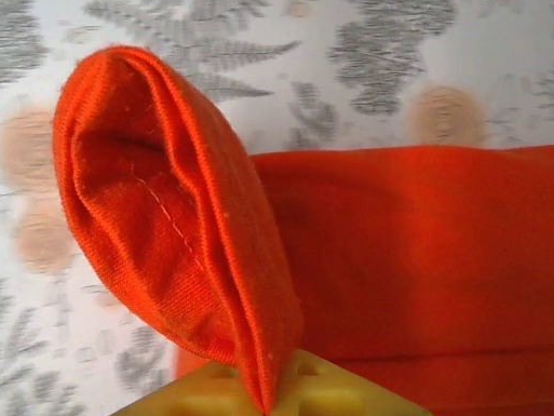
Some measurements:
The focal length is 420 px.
How far does point <463, 282> lie from the point of view of this shot?
A: 7.8 inches
B: 4.2 inches
Answer: A
What is the distance between the camera and point <386, 94>?
A: 15.0 inches
B: 8.2 inches
Answer: B
What's the z-distance of point <157, 321> from the camera?
A: 2.9 inches
B: 1.2 inches
C: 1.9 inches
Answer: A
how far is it point <150, 5> to point <299, 5>
A: 0.7 inches
B: 1.4 inches
C: 0.3 inches
D: 2.8 inches
Answer: D
Point <386, 94> from point <261, 257>, distance?
A: 1.9 inches
B: 3.4 inches
C: 1.0 inches
D: 6.3 inches
Answer: D
Looking at this photo, what's the depth of point <261, 257>?
A: 2.9 inches
B: 1.3 inches
Answer: A
